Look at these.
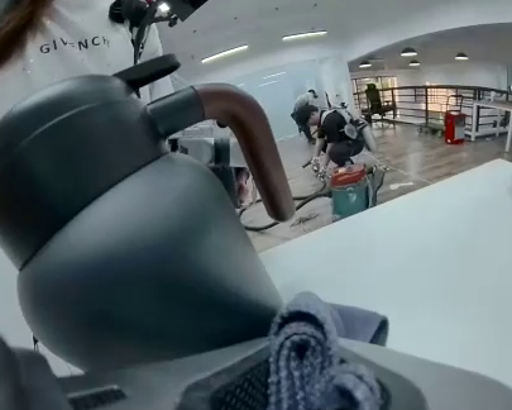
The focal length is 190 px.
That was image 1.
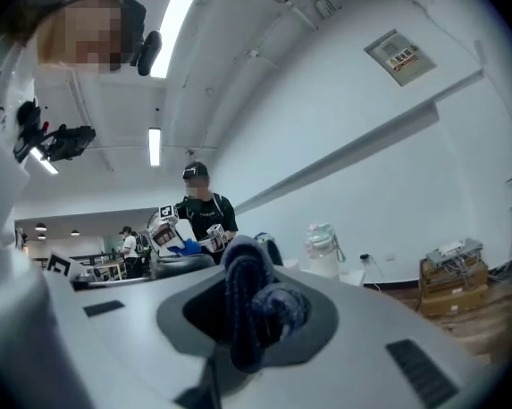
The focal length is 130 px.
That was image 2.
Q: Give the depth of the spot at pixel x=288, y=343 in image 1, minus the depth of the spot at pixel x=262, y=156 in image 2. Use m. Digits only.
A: -1.95
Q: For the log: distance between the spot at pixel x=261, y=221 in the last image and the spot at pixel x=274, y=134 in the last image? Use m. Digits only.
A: 1.45
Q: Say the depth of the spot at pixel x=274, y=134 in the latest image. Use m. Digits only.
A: 1.78
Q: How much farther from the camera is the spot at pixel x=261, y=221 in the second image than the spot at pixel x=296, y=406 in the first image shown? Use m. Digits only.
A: 2.35
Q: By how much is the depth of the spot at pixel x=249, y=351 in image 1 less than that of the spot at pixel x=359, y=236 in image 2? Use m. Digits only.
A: 1.13
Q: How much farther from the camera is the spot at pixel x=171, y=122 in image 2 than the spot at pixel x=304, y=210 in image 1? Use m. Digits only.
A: 0.33
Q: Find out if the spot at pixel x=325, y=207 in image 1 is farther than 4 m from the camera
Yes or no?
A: No
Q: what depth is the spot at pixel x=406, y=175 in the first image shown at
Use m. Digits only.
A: 1.85
